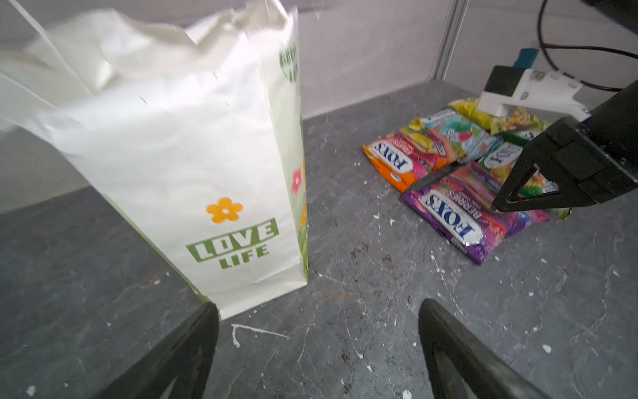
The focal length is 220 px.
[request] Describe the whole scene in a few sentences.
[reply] An open white paper bag printted with flowers and words stands on a dark, marbled grey surface scattered with small specks. Several bright packets, including orange, purple and green ones, lie in a pile towards the back right. A black gripper reaches in from the right over the packets, and two dark, blurry fingers show at the bottom edge.
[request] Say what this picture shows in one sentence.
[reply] A white paper bag stands on a dark grey surface near a pile of colourful candy packets, with robot grippers reaching into view.
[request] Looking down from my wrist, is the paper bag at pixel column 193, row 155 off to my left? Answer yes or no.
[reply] yes
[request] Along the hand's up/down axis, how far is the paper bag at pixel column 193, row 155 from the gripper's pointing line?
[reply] 4.4 centimetres up
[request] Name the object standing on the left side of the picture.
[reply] It is an open white paper bag with printed flowers and green lettering.
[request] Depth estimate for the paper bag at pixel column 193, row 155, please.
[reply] 13.8 centimetres
